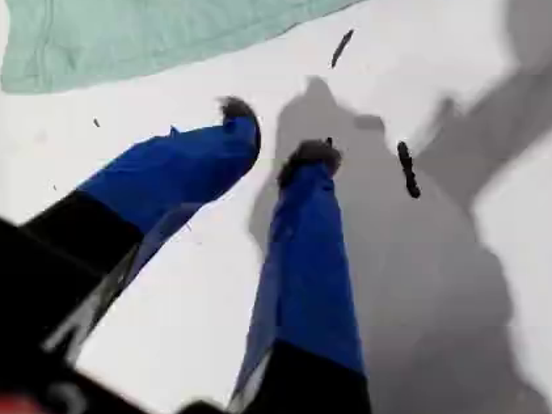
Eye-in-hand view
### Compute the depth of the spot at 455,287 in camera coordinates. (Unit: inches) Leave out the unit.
7.3

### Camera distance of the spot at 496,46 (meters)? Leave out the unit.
0.171

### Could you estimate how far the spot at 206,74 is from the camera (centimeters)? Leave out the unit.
21.7

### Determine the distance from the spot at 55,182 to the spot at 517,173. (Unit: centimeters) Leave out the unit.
17.4

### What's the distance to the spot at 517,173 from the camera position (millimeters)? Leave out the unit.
173

